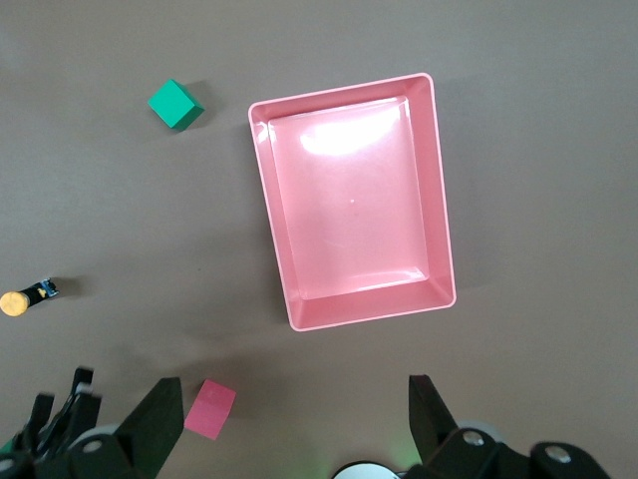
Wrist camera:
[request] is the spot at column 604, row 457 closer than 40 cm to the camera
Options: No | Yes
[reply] No
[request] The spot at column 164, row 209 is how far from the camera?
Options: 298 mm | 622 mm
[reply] 622 mm
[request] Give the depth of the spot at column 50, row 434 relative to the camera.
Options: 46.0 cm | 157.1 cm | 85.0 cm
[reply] 46.0 cm
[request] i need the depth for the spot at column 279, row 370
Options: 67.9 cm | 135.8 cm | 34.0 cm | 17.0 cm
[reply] 67.9 cm
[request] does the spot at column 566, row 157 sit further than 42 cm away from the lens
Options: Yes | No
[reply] Yes
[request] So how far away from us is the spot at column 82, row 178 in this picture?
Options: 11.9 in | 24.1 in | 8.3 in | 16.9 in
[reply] 24.1 in
